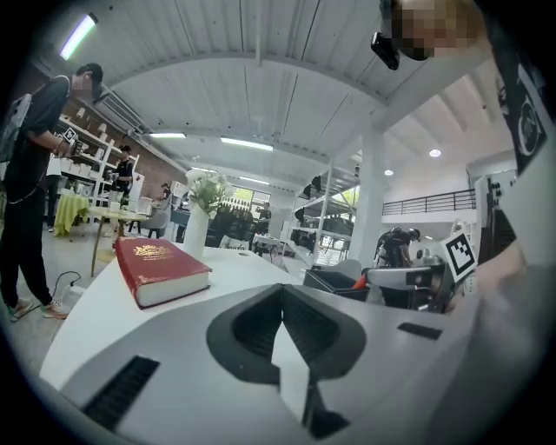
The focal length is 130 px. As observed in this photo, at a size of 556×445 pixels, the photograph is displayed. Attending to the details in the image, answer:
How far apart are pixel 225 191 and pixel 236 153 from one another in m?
4.024

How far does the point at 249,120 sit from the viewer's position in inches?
88.94

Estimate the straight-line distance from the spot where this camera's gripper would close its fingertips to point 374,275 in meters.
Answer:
0.159

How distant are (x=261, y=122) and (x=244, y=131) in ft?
1.935

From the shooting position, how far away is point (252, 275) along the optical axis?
440 mm

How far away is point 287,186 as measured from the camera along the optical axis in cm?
457.7

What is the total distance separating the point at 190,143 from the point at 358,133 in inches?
175.18

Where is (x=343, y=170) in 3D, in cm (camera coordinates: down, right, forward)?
(-68.6, 85.1, 160.3)

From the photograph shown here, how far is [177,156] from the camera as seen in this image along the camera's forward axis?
382.7 cm

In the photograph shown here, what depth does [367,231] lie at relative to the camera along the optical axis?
4.484 feet

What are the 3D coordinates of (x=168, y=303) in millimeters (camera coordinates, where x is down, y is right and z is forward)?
(155, -211, 178)

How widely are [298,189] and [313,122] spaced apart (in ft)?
8.819

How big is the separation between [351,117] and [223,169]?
4.182 meters

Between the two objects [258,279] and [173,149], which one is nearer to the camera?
[258,279]

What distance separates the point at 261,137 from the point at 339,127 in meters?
1.720

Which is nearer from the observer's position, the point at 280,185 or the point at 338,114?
the point at 338,114

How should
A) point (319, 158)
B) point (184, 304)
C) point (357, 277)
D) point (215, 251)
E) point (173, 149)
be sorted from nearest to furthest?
point (184, 304) → point (215, 251) → point (357, 277) → point (319, 158) → point (173, 149)

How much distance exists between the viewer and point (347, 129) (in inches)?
76.57

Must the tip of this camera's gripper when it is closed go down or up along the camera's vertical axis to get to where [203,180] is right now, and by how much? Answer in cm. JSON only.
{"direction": "up", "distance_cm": 18.1}

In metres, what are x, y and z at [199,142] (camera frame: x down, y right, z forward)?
(-2.341, -2.399, 3.195)

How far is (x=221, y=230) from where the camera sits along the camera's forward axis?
5.551 feet

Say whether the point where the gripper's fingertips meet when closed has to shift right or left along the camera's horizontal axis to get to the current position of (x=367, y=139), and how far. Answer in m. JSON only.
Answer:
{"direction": "right", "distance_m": 1.238}

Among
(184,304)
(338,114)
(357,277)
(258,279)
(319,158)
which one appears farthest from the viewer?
(319,158)

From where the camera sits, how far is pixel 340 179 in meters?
1.886

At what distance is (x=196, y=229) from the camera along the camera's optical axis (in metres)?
0.388

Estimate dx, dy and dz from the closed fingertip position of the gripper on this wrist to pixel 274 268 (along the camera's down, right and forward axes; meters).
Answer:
(0.160, -0.036, 0.460)

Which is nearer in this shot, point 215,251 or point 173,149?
point 215,251
